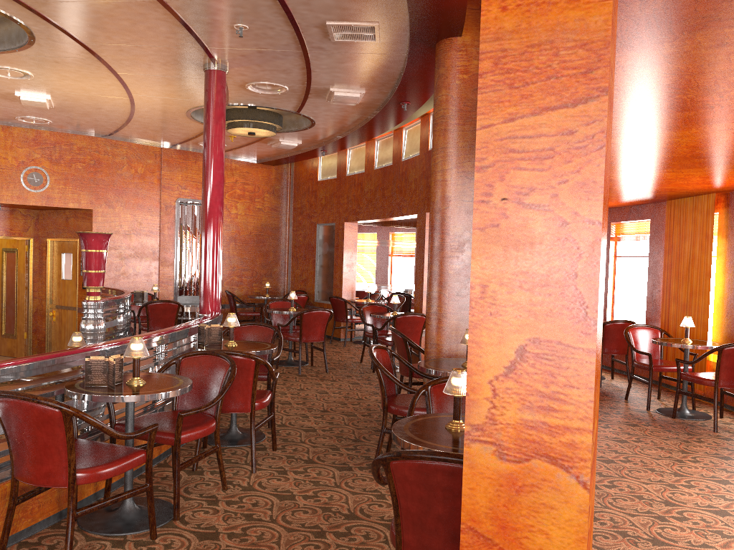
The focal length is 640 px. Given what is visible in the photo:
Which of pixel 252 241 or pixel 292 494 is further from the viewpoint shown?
pixel 252 241

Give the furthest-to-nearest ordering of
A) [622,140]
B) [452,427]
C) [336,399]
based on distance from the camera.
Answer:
[336,399] > [622,140] > [452,427]

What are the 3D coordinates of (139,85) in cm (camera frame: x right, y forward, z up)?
(-244, 682, 213)

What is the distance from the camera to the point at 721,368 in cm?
561

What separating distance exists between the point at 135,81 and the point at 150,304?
9.34 feet

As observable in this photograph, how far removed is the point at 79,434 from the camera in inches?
140

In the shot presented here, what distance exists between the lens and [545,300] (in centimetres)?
133

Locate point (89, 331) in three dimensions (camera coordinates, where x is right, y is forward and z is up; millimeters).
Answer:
(-3049, 6995, -522)

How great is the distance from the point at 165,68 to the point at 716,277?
607 centimetres

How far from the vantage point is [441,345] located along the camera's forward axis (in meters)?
4.99

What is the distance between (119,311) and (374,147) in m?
4.58

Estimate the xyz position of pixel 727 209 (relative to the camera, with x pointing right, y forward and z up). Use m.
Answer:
(3.78, 6.67, 0.78)

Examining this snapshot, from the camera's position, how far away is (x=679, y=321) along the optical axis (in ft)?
24.0

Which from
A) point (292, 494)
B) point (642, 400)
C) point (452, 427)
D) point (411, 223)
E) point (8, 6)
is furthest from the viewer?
point (411, 223)

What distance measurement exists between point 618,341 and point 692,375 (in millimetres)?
1675

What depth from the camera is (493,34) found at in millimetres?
1359

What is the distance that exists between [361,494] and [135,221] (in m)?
7.69

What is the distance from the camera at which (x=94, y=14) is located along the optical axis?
4.81 metres

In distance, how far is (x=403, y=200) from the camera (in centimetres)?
899

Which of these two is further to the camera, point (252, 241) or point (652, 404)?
point (252, 241)

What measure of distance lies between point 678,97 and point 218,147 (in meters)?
4.13

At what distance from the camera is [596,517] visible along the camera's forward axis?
3608 millimetres

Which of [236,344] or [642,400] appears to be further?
[642,400]
